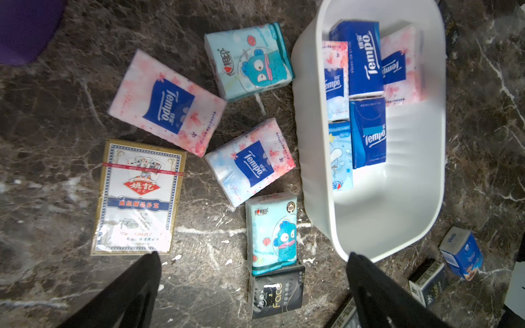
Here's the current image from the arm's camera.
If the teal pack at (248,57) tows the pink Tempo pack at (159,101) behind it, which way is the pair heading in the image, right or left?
right
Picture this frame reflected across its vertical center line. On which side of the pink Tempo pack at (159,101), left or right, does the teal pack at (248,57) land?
left
